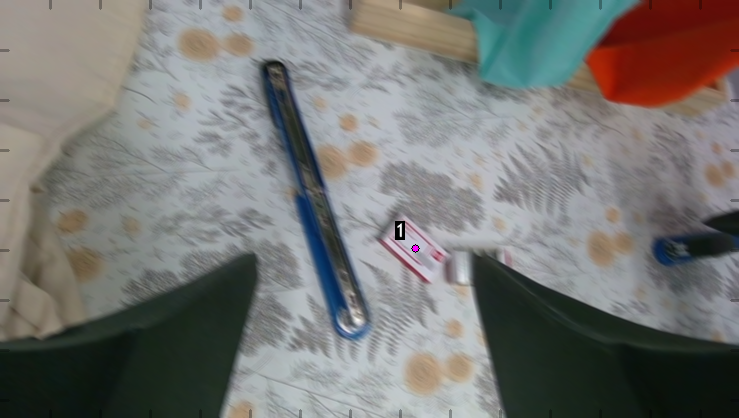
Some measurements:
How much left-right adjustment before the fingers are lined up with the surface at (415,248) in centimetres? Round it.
Right: 5 centimeters.
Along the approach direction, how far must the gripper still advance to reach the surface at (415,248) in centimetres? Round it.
14 centimeters.
